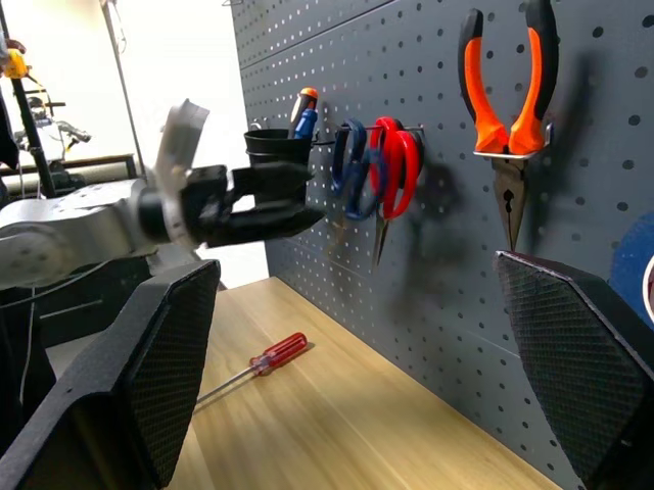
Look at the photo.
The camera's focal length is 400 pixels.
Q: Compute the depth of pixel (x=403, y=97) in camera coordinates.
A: Approximately 14.3 inches.
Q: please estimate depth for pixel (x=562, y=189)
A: Approximately 10.1 inches.
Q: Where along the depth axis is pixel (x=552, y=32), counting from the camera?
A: Approximately 8.5 inches.
